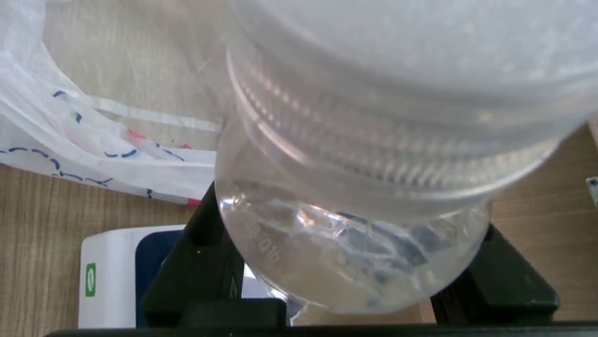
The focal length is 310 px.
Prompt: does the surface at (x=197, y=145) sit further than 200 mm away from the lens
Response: yes

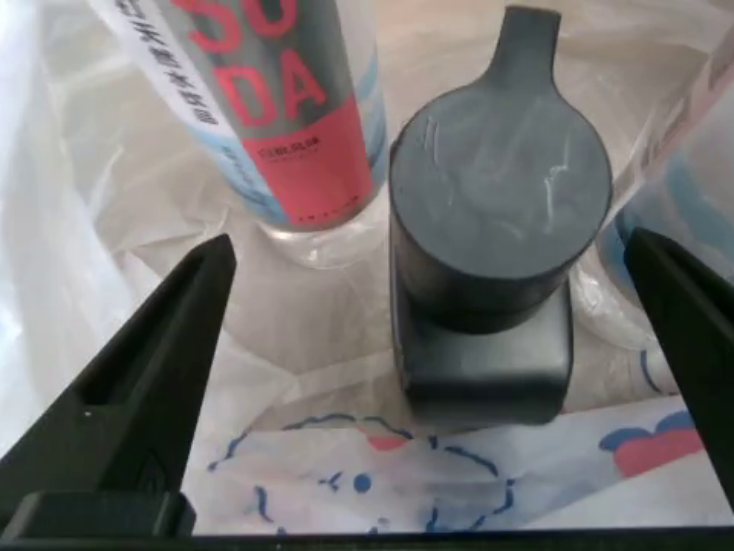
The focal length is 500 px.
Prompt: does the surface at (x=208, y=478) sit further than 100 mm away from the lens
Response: yes

